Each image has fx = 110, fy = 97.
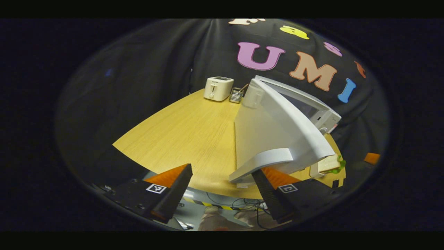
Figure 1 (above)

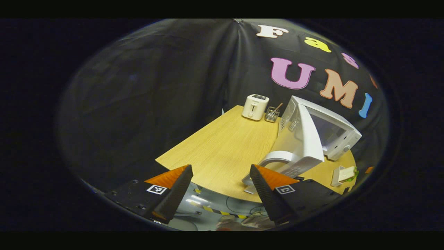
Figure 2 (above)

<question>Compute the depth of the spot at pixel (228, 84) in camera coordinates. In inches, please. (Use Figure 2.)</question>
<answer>Around 33.0 inches.</answer>
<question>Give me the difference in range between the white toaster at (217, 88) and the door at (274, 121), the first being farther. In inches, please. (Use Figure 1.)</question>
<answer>Roughly 16.3 inches farther from the camera.</answer>
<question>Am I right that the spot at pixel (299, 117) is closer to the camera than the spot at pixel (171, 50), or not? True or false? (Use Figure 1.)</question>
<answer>True.</answer>
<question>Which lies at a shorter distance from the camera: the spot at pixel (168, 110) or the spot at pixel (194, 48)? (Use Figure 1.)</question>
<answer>The spot at pixel (168, 110), by the look of it.</answer>
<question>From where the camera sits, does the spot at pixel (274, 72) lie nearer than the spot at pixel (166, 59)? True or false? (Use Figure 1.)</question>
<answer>False.</answer>
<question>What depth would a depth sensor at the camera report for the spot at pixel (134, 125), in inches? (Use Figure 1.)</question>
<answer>The depth is 18.9 inches.</answer>
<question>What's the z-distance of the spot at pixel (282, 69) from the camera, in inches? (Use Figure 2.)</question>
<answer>Close to 24.2 inches.</answer>
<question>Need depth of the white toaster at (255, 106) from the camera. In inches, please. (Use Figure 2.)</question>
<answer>Approximately 23.8 inches.</answer>
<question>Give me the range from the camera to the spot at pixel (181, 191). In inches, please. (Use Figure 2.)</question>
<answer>3.6 inches, roughly.</answer>
